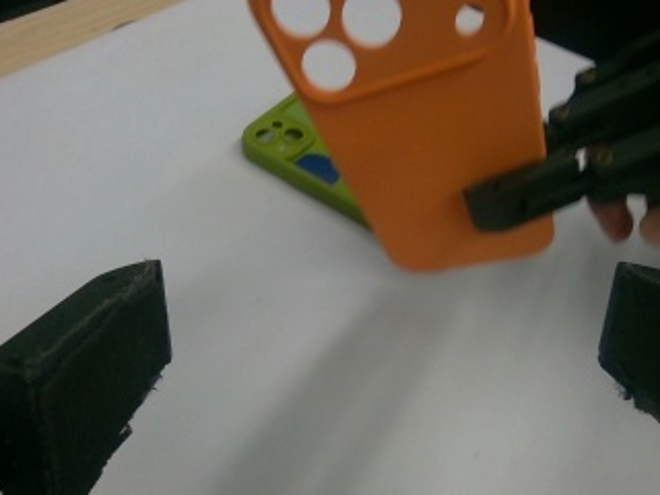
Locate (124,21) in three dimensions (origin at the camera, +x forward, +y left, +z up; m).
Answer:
(0.403, 0.183, 0.201)

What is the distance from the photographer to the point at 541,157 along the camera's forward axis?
15.8cm

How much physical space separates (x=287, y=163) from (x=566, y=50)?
362 millimetres

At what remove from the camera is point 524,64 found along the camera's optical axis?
13.2 centimetres

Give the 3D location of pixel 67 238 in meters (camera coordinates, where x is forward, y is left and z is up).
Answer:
(0.238, 0.137, 0.005)

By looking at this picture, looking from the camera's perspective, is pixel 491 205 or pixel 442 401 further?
pixel 442 401

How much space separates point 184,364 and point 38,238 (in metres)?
0.107

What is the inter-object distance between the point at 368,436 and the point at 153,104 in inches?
9.93

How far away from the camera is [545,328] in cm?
24.1

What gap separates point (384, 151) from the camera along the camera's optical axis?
150mm

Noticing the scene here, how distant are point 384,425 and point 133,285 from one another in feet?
0.508

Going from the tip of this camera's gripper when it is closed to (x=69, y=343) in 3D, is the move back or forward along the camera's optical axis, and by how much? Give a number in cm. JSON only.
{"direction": "back", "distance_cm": 5.0}

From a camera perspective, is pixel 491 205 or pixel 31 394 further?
pixel 491 205

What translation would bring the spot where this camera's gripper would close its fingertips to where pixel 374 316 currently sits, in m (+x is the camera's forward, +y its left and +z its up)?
(0.119, -0.010, -0.028)

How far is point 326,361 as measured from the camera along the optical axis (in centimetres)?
21.5

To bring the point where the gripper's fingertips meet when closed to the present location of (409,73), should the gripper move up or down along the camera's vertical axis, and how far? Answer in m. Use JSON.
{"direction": "up", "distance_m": 0.059}

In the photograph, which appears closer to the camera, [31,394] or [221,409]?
[31,394]

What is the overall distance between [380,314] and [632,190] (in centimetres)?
12.7

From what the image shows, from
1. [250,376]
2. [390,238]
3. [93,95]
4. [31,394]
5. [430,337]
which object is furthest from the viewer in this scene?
[93,95]

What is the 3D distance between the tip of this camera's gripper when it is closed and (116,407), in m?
0.065

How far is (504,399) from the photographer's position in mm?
215

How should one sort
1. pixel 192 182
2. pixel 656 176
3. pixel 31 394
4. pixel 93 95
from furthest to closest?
pixel 93 95 > pixel 192 182 > pixel 656 176 > pixel 31 394

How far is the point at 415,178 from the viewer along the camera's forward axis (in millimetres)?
159

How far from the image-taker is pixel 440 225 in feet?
0.583

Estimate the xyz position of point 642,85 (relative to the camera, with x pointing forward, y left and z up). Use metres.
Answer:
(0.162, -0.117, 0.060)

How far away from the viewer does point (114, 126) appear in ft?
0.951

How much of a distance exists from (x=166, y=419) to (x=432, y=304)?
0.462 feet
